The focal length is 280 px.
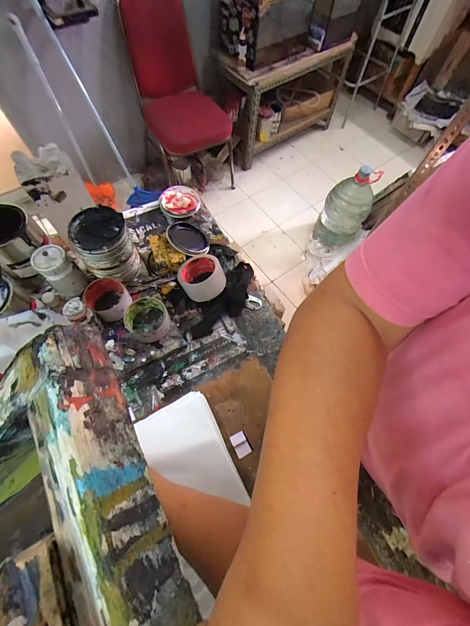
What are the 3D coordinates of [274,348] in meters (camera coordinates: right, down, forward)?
(0.085, 0.075, 0.590)

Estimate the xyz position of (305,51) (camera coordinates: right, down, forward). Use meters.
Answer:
(0.433, -1.605, 1.689)

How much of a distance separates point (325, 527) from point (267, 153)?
2.328 meters

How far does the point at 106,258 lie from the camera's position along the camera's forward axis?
517 mm

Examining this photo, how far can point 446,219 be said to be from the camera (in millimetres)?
185

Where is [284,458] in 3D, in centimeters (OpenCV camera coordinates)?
(2.8, 8.1, 15.3)

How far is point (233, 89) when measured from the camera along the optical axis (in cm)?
162.3

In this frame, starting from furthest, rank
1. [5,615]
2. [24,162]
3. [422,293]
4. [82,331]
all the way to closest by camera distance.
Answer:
[24,162] → [422,293] → [82,331] → [5,615]

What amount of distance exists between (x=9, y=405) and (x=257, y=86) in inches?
79.26

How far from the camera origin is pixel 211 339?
0.593m

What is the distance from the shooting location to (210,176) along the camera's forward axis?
192.2 centimetres

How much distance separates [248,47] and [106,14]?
2.185 ft

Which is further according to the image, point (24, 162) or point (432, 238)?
point (24, 162)

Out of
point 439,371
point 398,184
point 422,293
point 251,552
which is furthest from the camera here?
point 398,184

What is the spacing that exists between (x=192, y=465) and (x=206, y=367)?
0.176 meters

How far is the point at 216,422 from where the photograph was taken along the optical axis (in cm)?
51.6

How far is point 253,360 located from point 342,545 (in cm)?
45.2

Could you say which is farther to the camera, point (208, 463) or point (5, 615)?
point (208, 463)

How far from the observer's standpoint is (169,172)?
69.19 inches

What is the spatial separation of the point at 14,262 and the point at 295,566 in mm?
637

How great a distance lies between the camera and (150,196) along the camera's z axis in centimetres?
171.4

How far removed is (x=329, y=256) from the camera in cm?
170.8

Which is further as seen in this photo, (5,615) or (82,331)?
(82,331)
